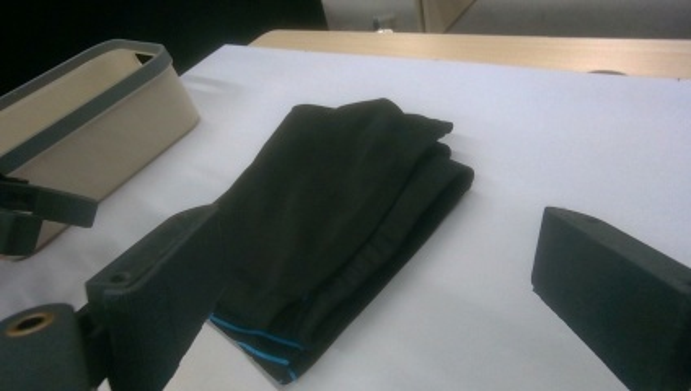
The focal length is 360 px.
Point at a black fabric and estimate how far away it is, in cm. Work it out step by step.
Location: (351, 184)
Endpoints: (221, 329), (411, 116)
Apparent size = √((411 - 221)² + (329 - 116)²) = 285 px
True size ≈ 19.8 cm
Depth = focal length · true size / apparent size = 360 · 19.8 / 285 = 25.0 cm
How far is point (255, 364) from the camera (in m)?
0.210
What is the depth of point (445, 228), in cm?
23.7
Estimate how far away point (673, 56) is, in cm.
31.7
